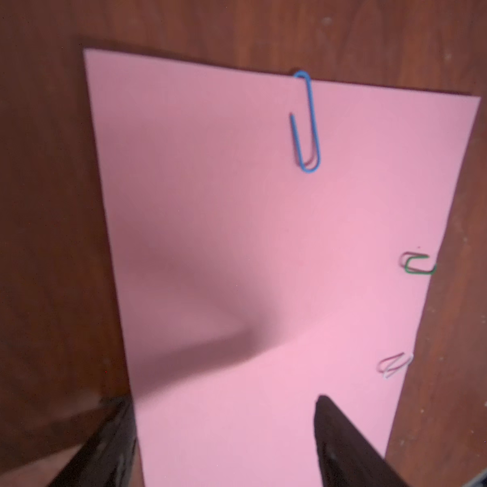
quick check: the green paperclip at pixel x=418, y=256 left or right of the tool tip right
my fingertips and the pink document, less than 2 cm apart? No
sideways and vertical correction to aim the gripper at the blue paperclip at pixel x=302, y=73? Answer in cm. 2.3 right, 9.6 up
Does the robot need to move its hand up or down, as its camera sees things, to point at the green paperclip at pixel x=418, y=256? up
